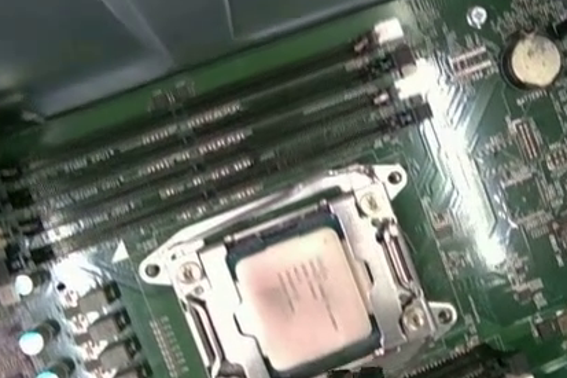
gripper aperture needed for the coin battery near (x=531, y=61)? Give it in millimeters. It's about 23 millimeters across.
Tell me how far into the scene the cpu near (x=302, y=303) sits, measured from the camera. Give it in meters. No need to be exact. Looks like 0.19 meters.
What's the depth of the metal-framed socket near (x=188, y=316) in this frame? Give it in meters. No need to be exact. 0.19 meters from the camera.
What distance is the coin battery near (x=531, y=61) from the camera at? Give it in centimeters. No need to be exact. Its depth is about 21 centimeters.
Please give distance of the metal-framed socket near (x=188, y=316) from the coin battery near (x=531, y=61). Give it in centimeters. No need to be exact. About 16 centimeters, straight-line.
